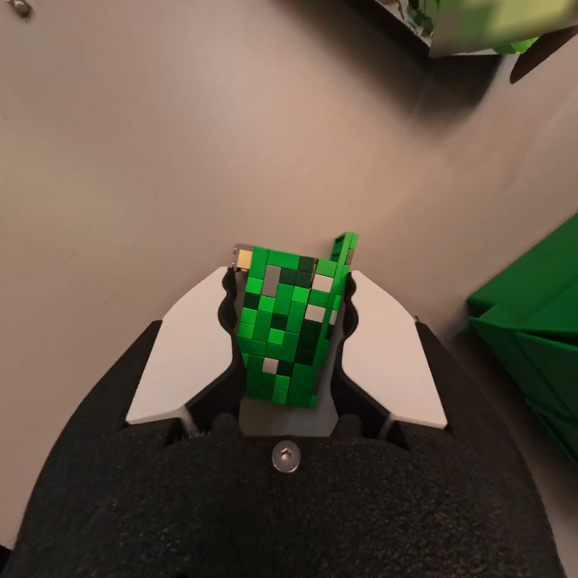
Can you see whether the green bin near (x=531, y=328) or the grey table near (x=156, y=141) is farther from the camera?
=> grey table
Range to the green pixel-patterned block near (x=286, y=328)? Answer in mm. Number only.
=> 127
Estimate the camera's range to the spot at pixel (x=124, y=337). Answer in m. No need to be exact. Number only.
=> 0.16
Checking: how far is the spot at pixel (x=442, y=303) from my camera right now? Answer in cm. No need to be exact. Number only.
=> 16
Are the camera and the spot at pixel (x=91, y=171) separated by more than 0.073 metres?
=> Yep
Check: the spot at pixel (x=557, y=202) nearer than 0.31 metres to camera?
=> Yep
